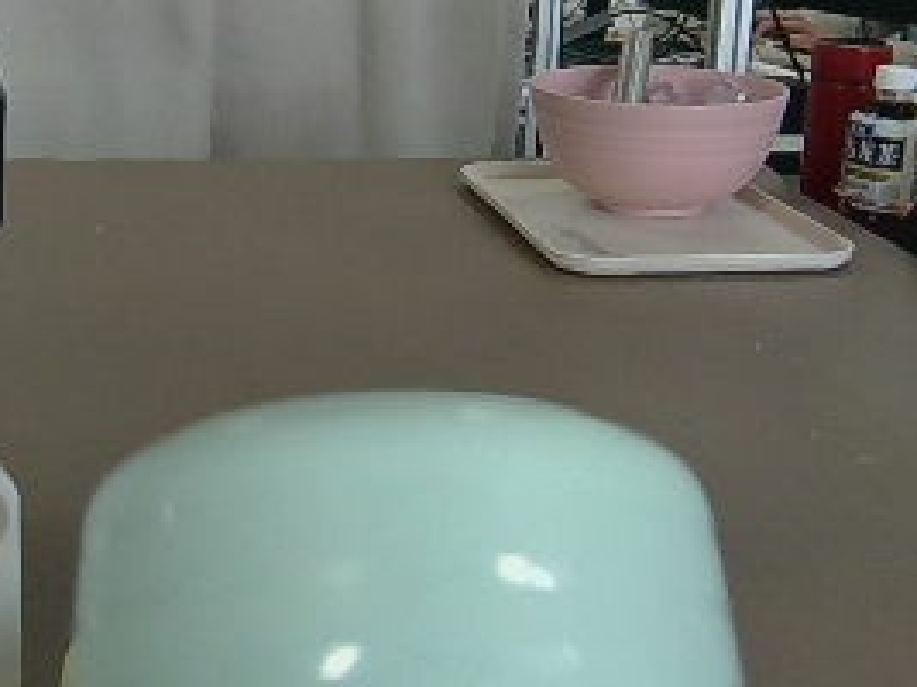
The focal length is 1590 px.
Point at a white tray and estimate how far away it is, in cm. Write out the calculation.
Location: (746, 235)
Endpoints: (498, 210), (850, 250)
Span in pixels = √((850 - 498)² + (250 - 210)²) = 354 px
Physical span ≈ 24.8 cm
Distance from the camera = focal length × physical span / span in pixels = 1590 × 24.8 / 354 = 111.4 cm
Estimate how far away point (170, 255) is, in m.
1.103
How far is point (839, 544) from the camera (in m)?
0.676
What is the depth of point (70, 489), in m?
0.722
